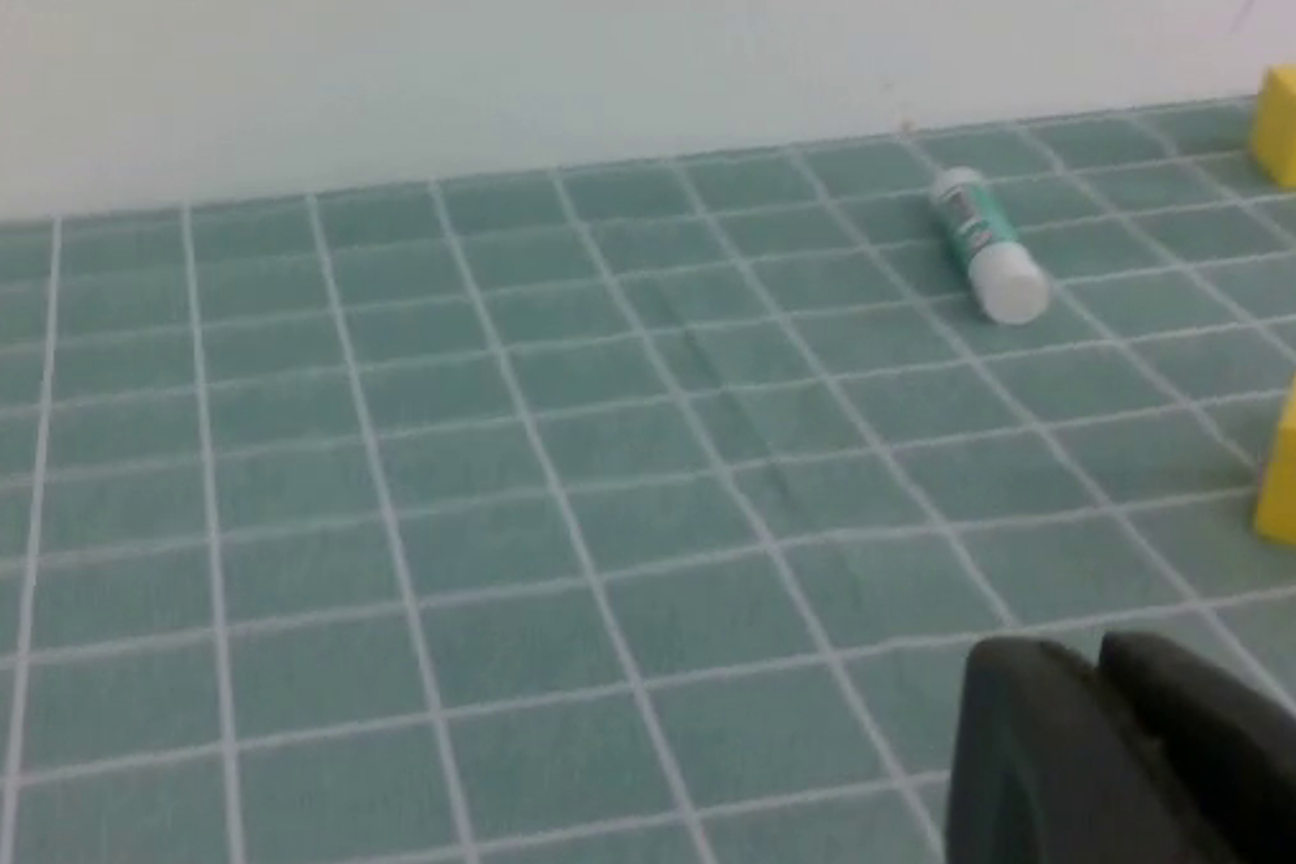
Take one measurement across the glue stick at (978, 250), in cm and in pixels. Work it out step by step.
Physical span ≈ 2.0 cm
Opposite edges: (960, 261), (1013, 231)
Apparent span = √((1013 − 960)² + (261 − 231)²) = 61 px
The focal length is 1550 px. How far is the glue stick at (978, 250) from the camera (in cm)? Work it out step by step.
Distance from the camera = focal length × physical span / apparent span = 1550 × 2.0 / 61 = 50.8 cm
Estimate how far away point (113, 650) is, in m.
0.398
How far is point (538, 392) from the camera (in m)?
0.500
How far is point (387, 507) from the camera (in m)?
0.449
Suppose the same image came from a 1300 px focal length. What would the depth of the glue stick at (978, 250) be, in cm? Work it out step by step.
Distance from the camera = focal length × physical span / apparent span = 1300 × 2.0 / 61 = 42.6 cm
